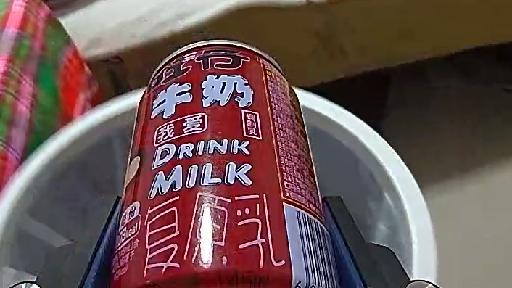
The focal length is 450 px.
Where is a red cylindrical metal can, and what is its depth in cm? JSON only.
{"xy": [224, 196], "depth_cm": 8.4}
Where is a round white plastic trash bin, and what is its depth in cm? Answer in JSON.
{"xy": [402, 189], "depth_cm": 20.8}
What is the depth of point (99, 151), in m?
0.29
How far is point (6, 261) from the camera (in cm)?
22.1
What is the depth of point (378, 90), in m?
0.97
